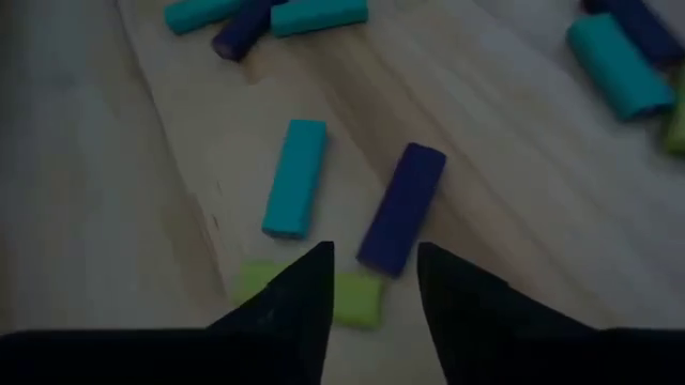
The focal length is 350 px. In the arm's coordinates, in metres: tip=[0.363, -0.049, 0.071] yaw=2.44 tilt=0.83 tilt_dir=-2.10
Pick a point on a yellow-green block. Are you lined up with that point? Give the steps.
Yellow-green block: at (359, 296)
Spot straight below the gripper: (394, 297)
Offset right in the picture ≈ -0.016 m
Offset up in the picture ≈ -0.001 m
Picture right, in the arm's axes = (cos(yaw), sin(yaw)) = (cos(2.44), sin(2.44)) = (-0.764, 0.645)
Picture up, in the arm's axes = (-sin(yaw), cos(yaw)) = (-0.645, -0.764)
Move = offset right × picture right + offset up × picture up = -0.016 × (-0.764, 0.645) + (-0.001) × (-0.645, -0.764) = (0.013, -0.010) m
New position = tip + move = (0.363, -0.049) + (0.013, -0.010) = (0.376, -0.059) m
Length of the move = √(0.013² + (-0.010)²) = 0.016 m
Lined up (within 0.02 m)? 0.016 < 0.02, so yes
